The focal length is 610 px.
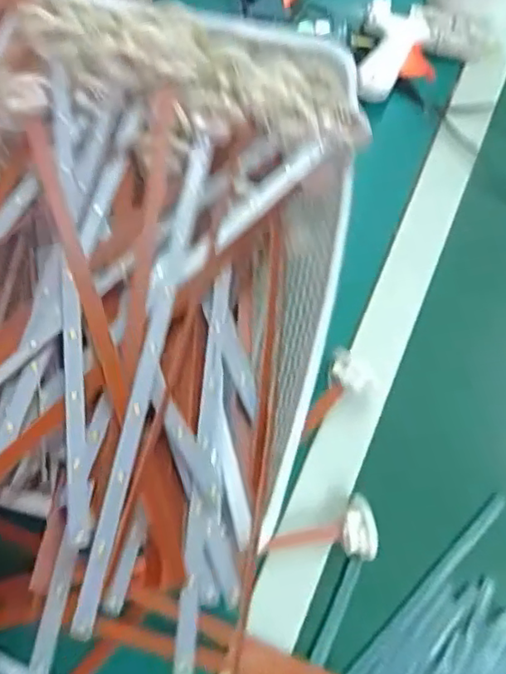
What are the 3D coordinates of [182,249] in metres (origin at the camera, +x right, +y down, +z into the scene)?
(-0.043, -0.054, 0.364)

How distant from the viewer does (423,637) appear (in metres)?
0.49

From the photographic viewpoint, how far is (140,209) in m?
0.37

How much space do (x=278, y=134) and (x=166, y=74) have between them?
0.09 meters

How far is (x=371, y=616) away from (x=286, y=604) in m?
0.07

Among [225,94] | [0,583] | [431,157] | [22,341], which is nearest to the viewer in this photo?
[22,341]

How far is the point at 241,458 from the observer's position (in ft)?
1.25

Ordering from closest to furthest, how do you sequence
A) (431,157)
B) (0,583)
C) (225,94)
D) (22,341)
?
(22,341), (225,94), (0,583), (431,157)

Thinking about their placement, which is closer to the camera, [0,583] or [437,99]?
[0,583]

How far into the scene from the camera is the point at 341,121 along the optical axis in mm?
380

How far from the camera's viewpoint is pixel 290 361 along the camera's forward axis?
39.7cm

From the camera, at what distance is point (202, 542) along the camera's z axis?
34.2 centimetres

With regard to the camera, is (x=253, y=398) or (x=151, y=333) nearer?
(x=151, y=333)

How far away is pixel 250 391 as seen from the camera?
0.39 meters

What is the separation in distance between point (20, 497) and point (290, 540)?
0.21 m

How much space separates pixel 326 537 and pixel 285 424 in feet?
0.44

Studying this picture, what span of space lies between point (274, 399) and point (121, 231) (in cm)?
13.8

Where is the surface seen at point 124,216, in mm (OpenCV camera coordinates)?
(-81, -76, 369)

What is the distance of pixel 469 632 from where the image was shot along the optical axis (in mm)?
492

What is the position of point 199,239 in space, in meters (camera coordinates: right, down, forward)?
(-0.033, -0.061, 0.368)

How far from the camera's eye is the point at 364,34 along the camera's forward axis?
56.0 centimetres

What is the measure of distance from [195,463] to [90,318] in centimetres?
9.8
